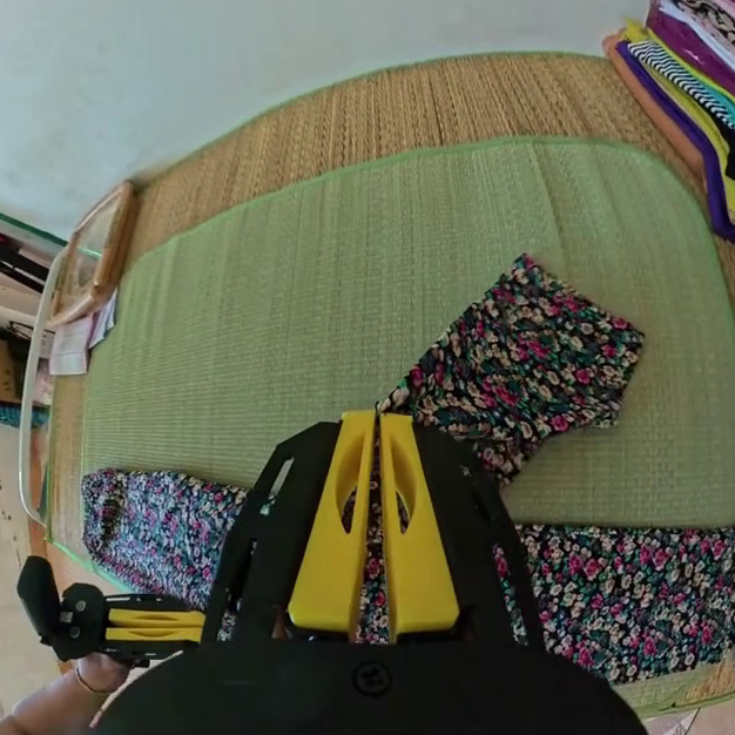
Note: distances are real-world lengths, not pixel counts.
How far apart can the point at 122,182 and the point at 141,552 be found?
1.058m

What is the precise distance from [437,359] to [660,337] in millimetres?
277

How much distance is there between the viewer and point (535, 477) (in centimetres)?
32.5

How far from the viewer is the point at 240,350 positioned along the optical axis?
520 millimetres

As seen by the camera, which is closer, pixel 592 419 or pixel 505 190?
pixel 592 419

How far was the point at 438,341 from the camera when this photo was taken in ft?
1.259

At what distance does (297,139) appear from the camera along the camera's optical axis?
59.5cm

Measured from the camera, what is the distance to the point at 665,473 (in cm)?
26.9

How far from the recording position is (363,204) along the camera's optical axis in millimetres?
492

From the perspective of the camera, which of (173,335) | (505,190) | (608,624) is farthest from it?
(173,335)

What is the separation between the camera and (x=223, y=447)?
49.7 centimetres

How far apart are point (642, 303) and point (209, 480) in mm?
680

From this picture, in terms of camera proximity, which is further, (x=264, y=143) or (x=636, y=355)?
(x=264, y=143)

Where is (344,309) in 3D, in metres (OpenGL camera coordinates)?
(-0.032, 0.081, -0.462)

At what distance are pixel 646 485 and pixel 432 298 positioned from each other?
34.1 cm

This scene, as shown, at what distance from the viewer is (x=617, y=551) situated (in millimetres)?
266

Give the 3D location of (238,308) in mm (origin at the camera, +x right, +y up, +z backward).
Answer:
(-216, 105, -540)

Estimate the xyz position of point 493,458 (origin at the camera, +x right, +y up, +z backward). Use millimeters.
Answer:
(141, -97, -341)

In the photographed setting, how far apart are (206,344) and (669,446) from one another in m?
0.700

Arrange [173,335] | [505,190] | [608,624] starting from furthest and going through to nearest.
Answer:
[173,335] > [505,190] > [608,624]

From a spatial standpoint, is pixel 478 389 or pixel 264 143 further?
pixel 264 143

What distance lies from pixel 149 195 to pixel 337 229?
0.744m

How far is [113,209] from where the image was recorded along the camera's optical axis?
79.0cm
